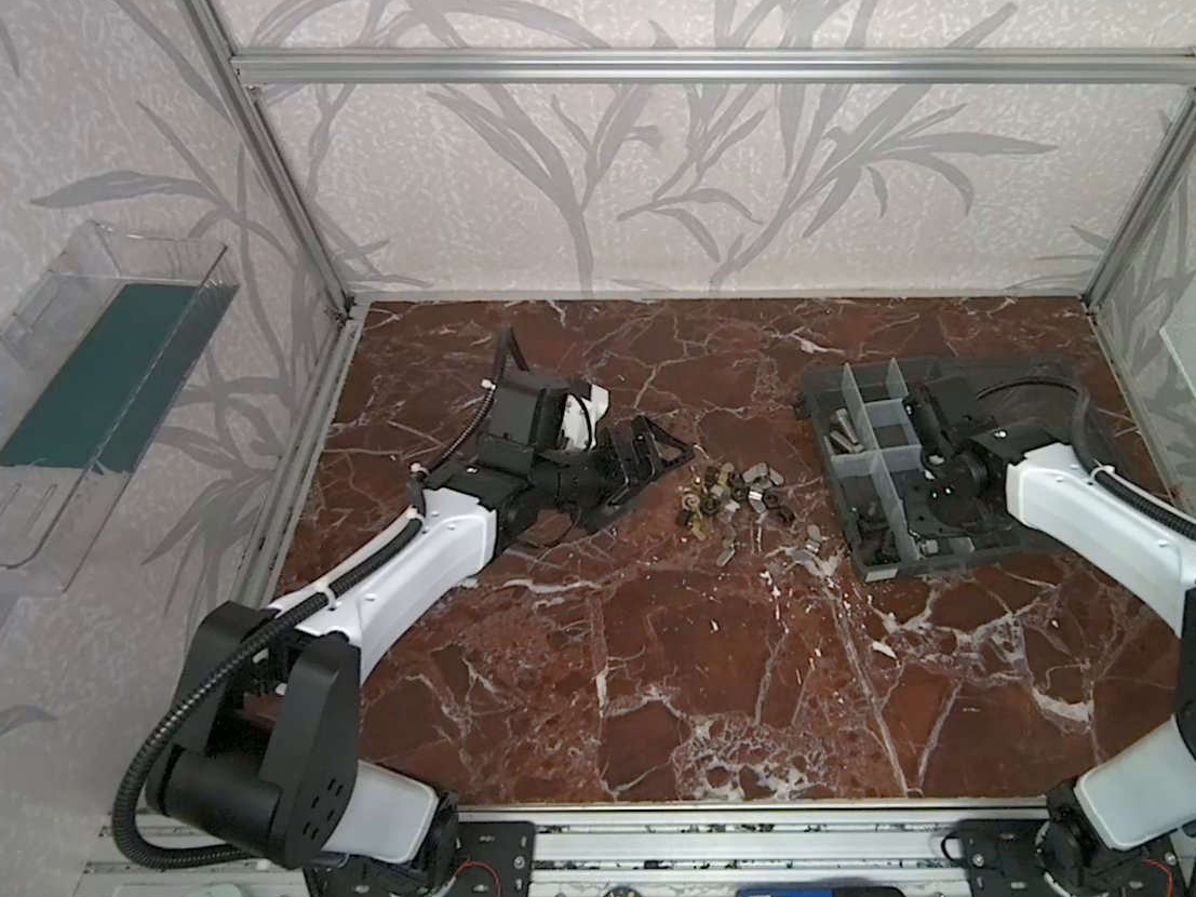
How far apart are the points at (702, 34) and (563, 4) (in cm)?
16.8
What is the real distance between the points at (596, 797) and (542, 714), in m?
0.100
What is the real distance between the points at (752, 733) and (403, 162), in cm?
85.0
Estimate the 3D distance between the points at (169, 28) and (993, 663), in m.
1.155
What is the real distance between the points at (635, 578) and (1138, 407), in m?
0.782
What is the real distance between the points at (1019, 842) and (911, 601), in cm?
25.3
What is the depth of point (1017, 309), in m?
1.234
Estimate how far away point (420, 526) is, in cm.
56.6
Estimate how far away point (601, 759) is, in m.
0.817
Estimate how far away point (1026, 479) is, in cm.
61.9
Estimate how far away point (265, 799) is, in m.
0.429
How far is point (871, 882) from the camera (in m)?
0.752
